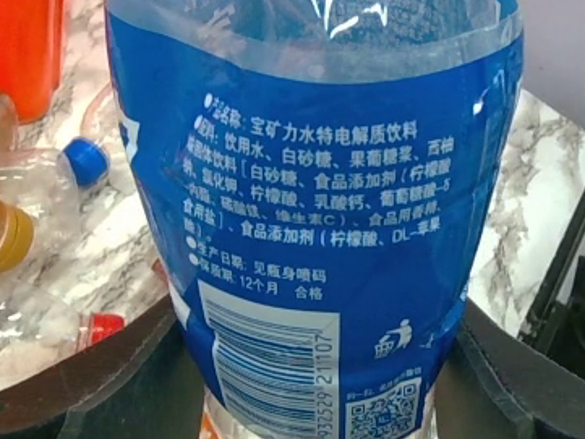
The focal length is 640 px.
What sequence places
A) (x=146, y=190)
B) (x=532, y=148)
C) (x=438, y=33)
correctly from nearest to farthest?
(x=438, y=33)
(x=146, y=190)
(x=532, y=148)

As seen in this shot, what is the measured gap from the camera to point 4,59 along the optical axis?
17.36 inches

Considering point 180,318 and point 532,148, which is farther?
point 532,148

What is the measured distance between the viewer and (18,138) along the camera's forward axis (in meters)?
0.489

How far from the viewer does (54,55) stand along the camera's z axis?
481 millimetres

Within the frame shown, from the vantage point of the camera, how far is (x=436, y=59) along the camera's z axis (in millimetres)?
70

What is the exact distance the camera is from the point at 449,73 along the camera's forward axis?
2.76 inches

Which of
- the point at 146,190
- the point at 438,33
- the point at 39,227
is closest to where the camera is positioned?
the point at 438,33

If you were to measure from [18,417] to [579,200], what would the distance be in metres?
0.637

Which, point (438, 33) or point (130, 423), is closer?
point (438, 33)

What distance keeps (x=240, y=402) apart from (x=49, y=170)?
13.57 inches

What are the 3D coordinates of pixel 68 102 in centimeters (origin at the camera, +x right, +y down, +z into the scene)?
(-17.6, -9.3, 52.0)

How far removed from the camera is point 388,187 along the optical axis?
75mm

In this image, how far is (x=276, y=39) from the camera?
0.232ft

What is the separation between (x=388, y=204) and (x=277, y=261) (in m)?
0.017

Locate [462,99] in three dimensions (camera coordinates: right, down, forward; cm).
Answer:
(2.0, -1.4, 7.3)

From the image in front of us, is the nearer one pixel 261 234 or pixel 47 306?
pixel 261 234

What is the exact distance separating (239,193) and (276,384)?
0.037 m

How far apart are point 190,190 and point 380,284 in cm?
2.8

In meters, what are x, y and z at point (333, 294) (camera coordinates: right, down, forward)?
(0.006, 0.010, 0.086)

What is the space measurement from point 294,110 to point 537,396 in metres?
0.047

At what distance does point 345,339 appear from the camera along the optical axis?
0.092 m

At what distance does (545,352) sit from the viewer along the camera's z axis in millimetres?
489
